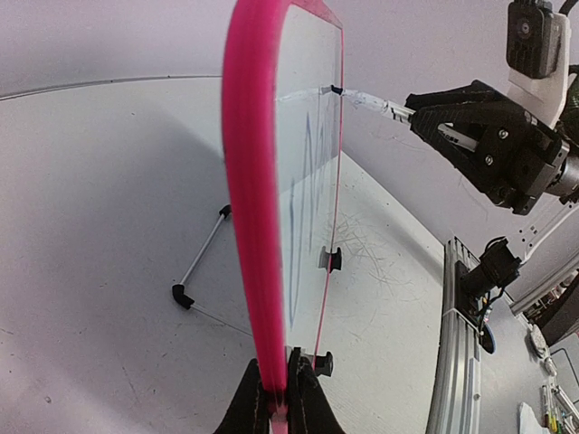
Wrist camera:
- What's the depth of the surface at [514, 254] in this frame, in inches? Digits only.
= 19
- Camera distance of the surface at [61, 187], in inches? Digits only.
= 11
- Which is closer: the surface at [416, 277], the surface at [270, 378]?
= surface at [270, 378]
